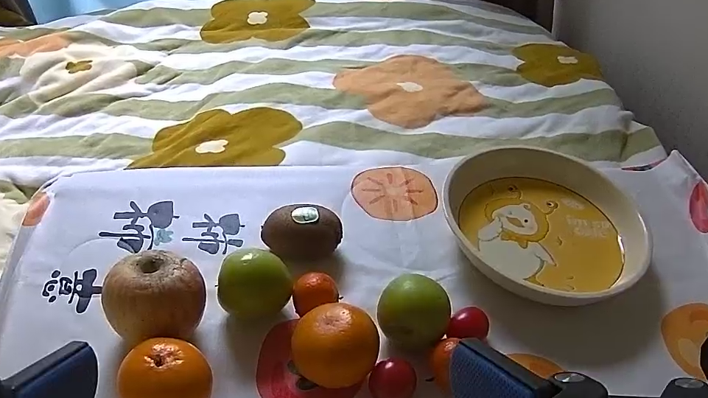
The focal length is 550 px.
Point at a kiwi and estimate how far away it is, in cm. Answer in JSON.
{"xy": [304, 230], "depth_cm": 43.0}
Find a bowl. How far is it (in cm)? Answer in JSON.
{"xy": [538, 220], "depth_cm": 46.5}
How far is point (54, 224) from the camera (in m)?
0.494
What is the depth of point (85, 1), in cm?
163.7
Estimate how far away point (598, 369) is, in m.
0.347
